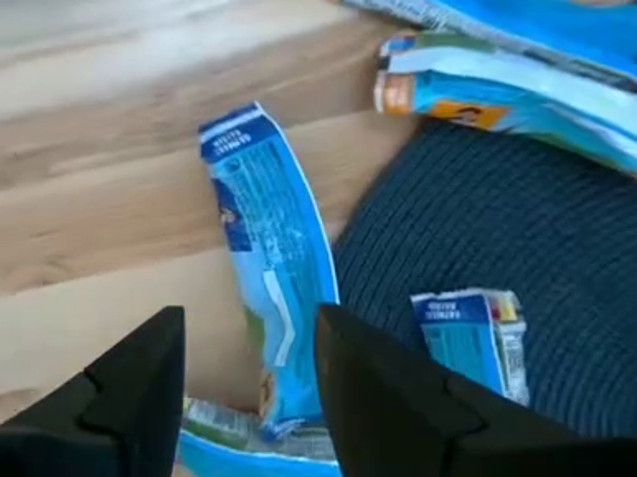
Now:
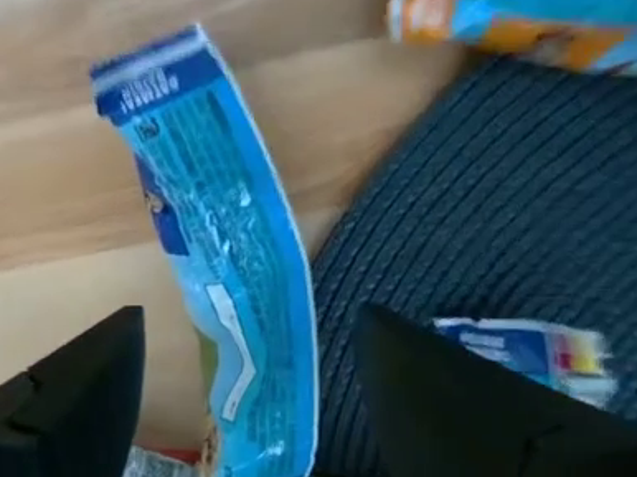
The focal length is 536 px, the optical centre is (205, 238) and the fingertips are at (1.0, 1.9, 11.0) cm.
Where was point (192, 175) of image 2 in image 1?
[260, 194]
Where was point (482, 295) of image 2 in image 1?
[441, 277]
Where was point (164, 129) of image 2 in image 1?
[243, 165]
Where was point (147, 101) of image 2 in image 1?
[232, 147]
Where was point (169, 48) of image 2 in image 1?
[241, 115]
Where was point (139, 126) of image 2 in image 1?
[227, 163]
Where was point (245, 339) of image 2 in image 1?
[288, 311]
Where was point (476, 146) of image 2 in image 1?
[428, 178]
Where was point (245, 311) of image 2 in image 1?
[288, 290]
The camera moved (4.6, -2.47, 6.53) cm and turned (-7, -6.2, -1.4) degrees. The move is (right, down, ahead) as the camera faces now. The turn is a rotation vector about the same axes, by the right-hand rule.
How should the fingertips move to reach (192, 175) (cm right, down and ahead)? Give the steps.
In image 1: (260, 194)
Lens distortion: small
With the camera's turn undone = (260, 194) rotated by (7, 6.2, 1.4) degrees = (323, 128)
Shift in x = 323 - 192 = 131 px
Pixels from centre = 323 - 205 = 118 px
Depth = (focal length * move right - pixels from centre * move ahead) / shift = (536 * 4.6 - 118 * 6.53) / 131 = (2465.6 - 770.54) / 131 = 1695.06 / 131 = 12.9 cm
Right of the camera = (x - centre x) * depth / focal length = (192 - 205) * 12.9 / 536 = -0.3 cm
Down from the camera = (y - centre y) * depth / focal length = (175 - 238) * 12.9 / 536 = -1.5 cm
Offset = (right, down, depth) - fingertips = (-0.3, -1.5, 12.9) - (1.0, 1.9, 11.0) = (-1.3, -3.4, 1.9) cm
Would the fingertips close on that exact spot? no
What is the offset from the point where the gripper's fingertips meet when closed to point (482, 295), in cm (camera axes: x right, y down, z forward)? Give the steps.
In image 1: (441, 277)
Lens distortion: small
With the camera's turn undone = (441, 277) rotated by (7, 6.2, 1.4) degrees = (513, 219)
Shift in y = 219 - 295 = -76 px
Pixels from centre = 219 - 238 = -19 px
Depth = (focal length * move down - pixels from centre * move ahead) / shift = (536 * (-2.47) - (-19) * 6.53) / (-76) = (-1323.92 - (-124.07)) / (-76) = -1199.85 / (-76) = 15.8 cm
Right of the camera = (x - centre x) * depth / focal length = (482 - 205) * 15.8 / 536 = 8.2 cm
Down from the camera = (y - centre y) * depth / focal length = (295 - 238) * 15.8 / 536 = 1.7 cm
Offset = (right, down, depth) - fingertips = (8.2, 1.7, 15.8) - (1.0, 1.9, 11.0) = (7.2, -0.2, 4.8) cm
Would the fingertips close on that exact spot? no
